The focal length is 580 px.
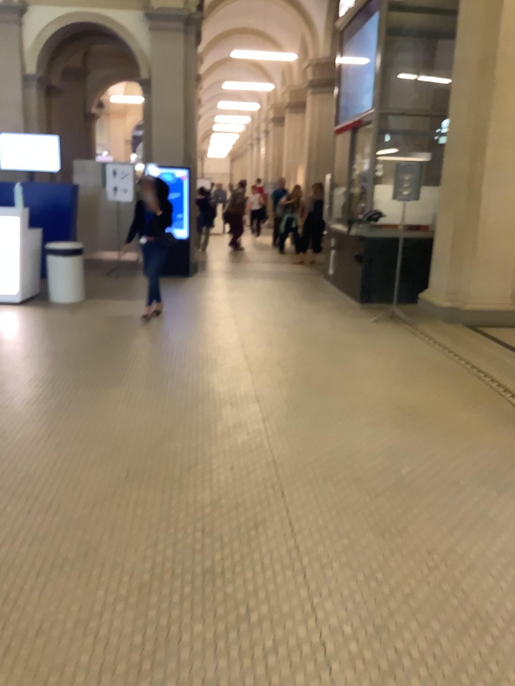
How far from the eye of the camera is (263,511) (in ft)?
8.82

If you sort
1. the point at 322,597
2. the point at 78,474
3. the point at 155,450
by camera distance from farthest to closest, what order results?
1. the point at 155,450
2. the point at 78,474
3. the point at 322,597

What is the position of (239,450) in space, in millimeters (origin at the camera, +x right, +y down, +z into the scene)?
(-102, 659, 3307)

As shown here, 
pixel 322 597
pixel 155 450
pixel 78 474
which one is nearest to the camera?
pixel 322 597

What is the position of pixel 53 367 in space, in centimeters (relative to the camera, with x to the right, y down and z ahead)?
(-160, 25, 456)

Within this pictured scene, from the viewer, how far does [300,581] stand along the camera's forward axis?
2.21 meters

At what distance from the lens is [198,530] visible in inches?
99.1

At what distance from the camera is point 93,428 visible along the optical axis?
3.52 metres

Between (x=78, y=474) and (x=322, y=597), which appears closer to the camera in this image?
(x=322, y=597)

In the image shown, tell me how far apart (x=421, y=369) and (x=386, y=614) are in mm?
3058

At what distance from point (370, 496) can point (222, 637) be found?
119 cm

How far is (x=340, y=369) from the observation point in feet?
15.7

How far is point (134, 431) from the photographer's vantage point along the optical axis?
3502 mm

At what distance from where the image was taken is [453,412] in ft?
13.2

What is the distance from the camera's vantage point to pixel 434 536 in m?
2.54

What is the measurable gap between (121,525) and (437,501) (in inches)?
59.6

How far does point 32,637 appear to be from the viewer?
6.19 feet

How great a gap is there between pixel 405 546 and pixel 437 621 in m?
0.44

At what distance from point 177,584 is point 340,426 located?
1.79 meters

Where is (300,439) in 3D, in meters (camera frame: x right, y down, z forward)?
(0.27, 0.63, 3.48)

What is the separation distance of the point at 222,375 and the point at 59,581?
8.16 ft

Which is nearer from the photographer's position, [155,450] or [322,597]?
[322,597]
